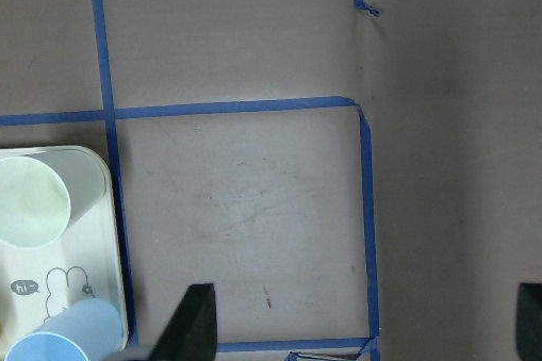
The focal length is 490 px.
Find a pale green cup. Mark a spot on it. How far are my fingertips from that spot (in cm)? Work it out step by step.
Where the fingertips would meet: at (371, 293), depth ≈ 16.0 cm
Pale green cup: at (27, 200), depth ≈ 43.9 cm
Forward = object depth − fingertip depth = 43.9 − 16.0 = 27.9 cm
Right of the fingertips ≈ -28.5 cm
Down from the fingertips ≈ 1.8 cm
Distance = √(forward² + right² + down²) = √(27.9² + (-28.5)² + 1.8²) = 39.9 cm
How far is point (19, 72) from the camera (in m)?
0.464
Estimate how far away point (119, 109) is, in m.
0.466
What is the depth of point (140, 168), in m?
0.472
